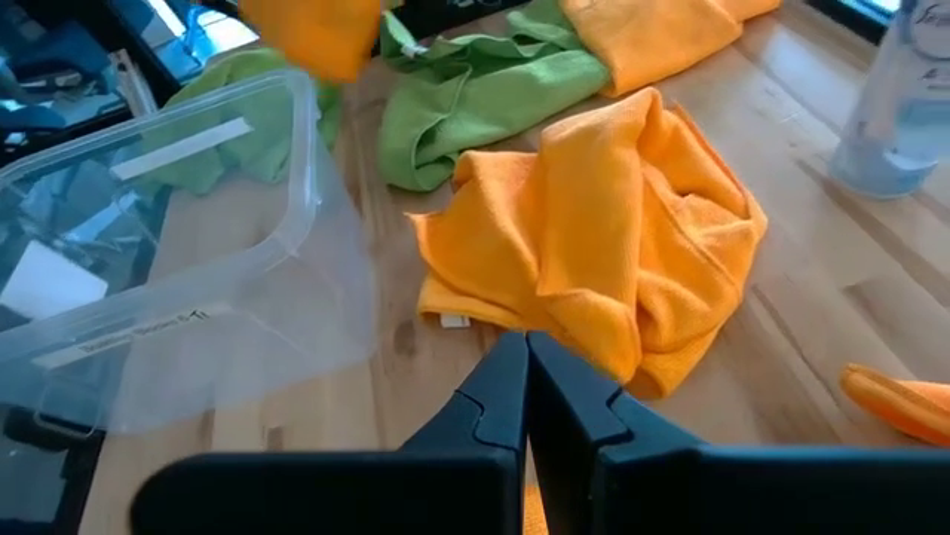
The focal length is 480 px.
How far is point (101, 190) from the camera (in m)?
0.370
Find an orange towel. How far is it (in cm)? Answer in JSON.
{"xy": [909, 403], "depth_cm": 23.7}
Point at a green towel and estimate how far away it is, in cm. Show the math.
Location: (486, 83)
Edge pixels: (387, 103), (603, 85)
Span in the image = √((603 − 387)² + (103 − 85)²) = 217 px
Actual span ≈ 21.5 cm
Distance = focal length × actual span ÷ span in the image = 480 × 21.5 ÷ 217 = 47.6 cm
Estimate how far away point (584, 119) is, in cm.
37.5
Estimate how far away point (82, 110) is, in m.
2.040
